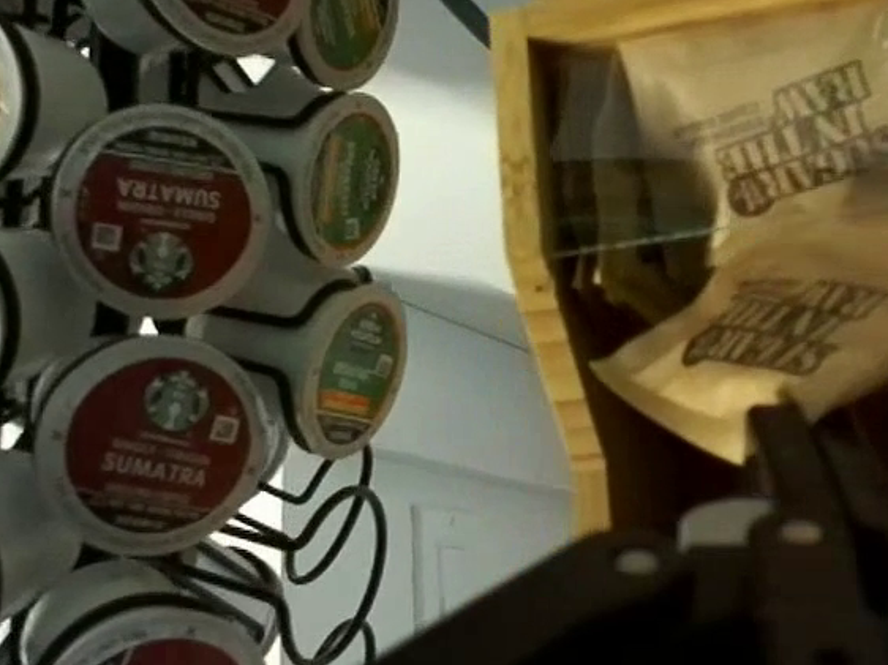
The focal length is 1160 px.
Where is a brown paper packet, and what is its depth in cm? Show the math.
Pixel: (792, 98)
Endpoints: (774, 16), (804, 216)
Apparent size = √((804 - 774)² + (216 - 16)²) = 202 px
Actual size ≈ 3.9 cm
Depth = focal length · actual size / apparent size = 1160 · 3.9 / 202 = 22.4 cm
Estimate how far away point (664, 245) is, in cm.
22.8
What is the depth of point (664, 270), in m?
0.234
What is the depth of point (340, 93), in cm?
32.2
